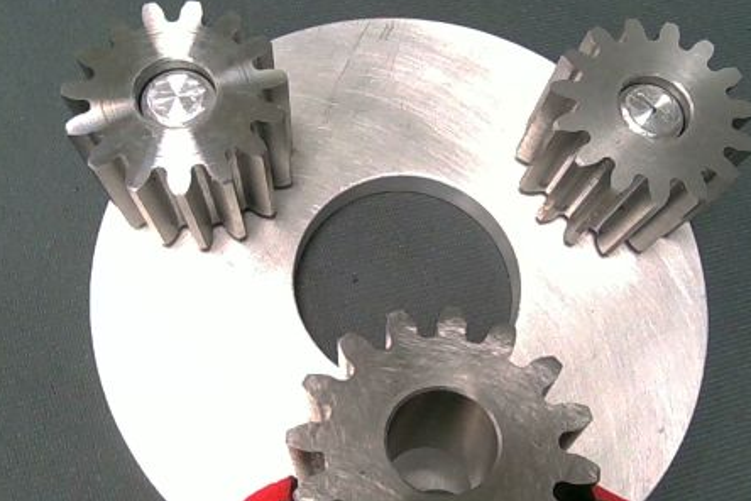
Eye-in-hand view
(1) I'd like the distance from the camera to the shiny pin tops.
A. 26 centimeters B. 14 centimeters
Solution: B
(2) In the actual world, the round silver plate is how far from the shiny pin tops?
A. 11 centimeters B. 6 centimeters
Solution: B
